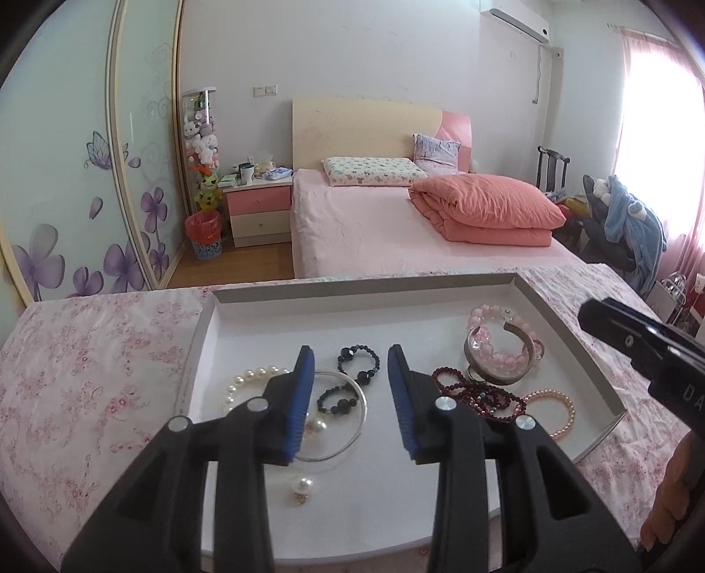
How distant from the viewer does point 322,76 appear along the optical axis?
1522 millimetres

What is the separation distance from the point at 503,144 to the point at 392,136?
1248mm

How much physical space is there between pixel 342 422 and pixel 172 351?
0.538 ft

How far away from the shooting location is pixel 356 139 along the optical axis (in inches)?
70.71

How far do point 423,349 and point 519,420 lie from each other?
16.0cm

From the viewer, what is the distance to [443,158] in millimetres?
1864

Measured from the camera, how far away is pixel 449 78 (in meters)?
1.650

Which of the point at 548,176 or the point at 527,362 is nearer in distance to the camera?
the point at 527,362

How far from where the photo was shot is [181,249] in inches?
66.51

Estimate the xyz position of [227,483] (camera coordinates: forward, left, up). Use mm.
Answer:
(44, 28, -44)

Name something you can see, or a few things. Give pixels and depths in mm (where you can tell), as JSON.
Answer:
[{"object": "white pearl bracelet", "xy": [240, 384]}, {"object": "shallow white tray", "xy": [569, 339], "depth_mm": 196}, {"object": "pink bead bracelet", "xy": [500, 358]}]

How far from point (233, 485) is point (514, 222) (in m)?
1.261

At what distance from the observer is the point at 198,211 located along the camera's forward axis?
179.6 centimetres

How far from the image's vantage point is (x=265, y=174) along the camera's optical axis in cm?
169.9

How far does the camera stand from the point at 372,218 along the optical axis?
1214 millimetres

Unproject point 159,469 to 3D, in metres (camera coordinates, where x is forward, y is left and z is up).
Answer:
(0.044, 0.049, -0.047)

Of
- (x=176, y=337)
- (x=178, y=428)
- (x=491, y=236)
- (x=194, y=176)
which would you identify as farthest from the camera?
(x=194, y=176)
